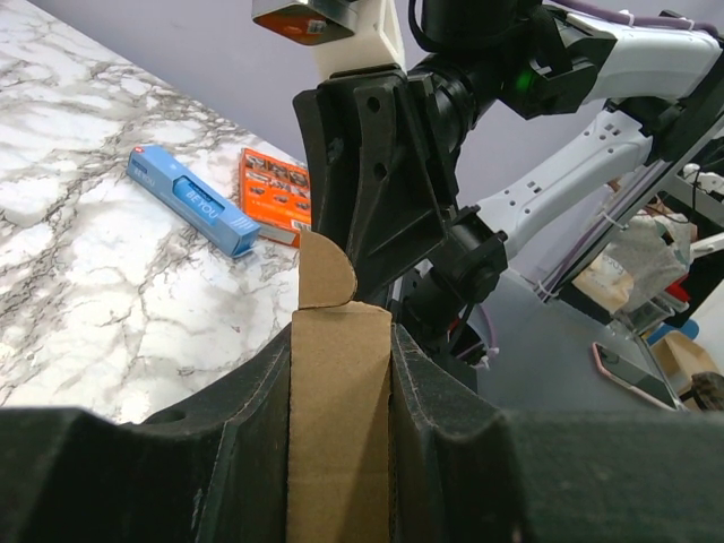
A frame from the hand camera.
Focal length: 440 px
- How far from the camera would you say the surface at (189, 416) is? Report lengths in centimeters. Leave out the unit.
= 7.3
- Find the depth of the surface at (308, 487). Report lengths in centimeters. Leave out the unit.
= 10.7
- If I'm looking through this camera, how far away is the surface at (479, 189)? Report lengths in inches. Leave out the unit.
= 31.3
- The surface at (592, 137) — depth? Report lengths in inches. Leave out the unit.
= 18.6
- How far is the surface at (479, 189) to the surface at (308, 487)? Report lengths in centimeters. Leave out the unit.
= 75.2
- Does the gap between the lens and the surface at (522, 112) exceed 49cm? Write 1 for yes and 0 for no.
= 0
